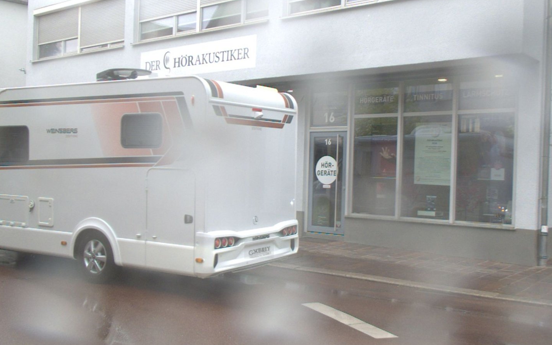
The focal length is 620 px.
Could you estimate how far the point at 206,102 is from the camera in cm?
732

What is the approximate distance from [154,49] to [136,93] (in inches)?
326

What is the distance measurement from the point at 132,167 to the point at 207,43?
7.26 meters

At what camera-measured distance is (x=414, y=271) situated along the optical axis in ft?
32.7

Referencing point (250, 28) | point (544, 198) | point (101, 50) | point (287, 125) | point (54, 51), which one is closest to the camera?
point (287, 125)

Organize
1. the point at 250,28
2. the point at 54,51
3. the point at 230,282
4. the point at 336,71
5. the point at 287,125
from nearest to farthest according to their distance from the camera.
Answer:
the point at 230,282 → the point at 287,125 → the point at 336,71 → the point at 250,28 → the point at 54,51

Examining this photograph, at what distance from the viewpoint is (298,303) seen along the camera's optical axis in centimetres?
869

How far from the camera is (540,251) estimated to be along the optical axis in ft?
35.7

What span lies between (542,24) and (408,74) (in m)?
2.66

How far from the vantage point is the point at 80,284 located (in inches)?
331

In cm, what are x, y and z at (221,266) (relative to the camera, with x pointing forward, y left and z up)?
(723, 63, -103)

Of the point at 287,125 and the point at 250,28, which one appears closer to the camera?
the point at 287,125

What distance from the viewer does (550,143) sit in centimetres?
1084

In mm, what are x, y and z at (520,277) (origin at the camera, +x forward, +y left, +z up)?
(9580, -3756, -1542)

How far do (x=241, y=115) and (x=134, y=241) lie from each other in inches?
83.2

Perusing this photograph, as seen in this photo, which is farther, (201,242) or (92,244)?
(92,244)

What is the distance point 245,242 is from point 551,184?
6812mm

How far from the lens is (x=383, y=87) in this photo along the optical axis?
553 inches

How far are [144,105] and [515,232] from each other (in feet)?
22.8

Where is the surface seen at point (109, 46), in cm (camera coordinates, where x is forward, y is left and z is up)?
(1729, 462, 333)

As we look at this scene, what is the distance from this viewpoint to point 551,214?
37.5 feet

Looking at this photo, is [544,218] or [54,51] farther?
[54,51]

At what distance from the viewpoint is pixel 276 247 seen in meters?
8.13
